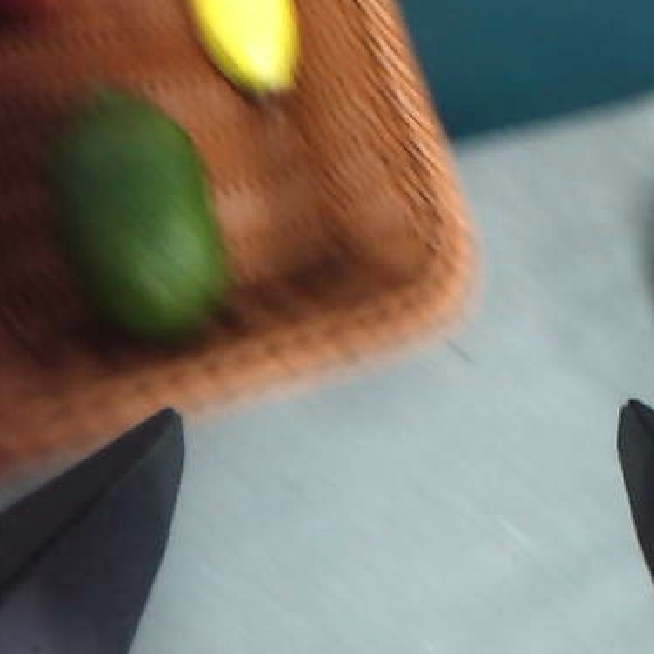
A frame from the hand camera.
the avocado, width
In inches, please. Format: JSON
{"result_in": 2.0}
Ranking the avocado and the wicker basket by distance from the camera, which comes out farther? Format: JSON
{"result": "wicker basket"}
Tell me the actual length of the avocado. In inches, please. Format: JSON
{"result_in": 3.5}
